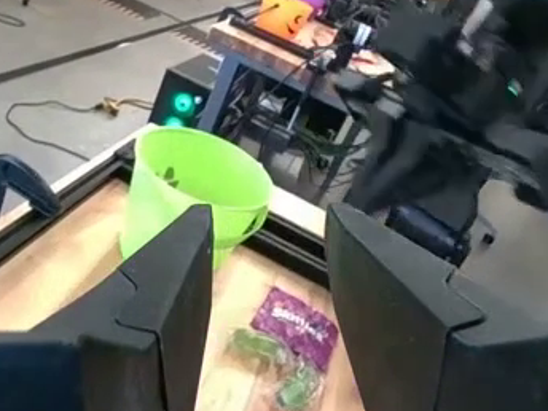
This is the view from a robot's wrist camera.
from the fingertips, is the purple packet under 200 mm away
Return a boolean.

false

